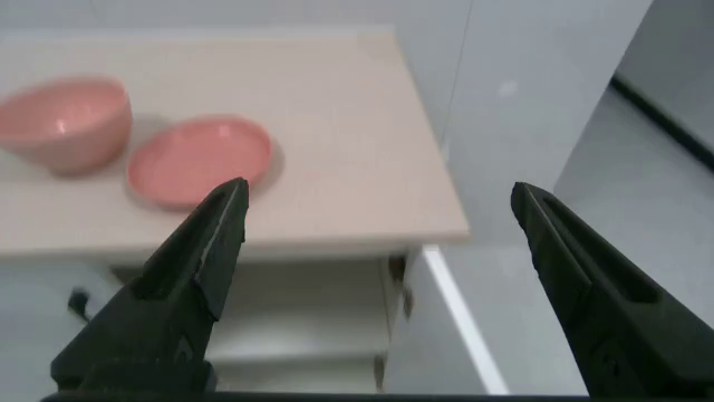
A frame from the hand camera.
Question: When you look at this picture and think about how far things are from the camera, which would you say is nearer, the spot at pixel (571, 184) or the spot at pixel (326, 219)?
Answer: The spot at pixel (326, 219)

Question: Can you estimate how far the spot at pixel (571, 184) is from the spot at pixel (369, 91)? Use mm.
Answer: 1385 millimeters

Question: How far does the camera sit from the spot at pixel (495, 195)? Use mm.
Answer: 1241 millimeters

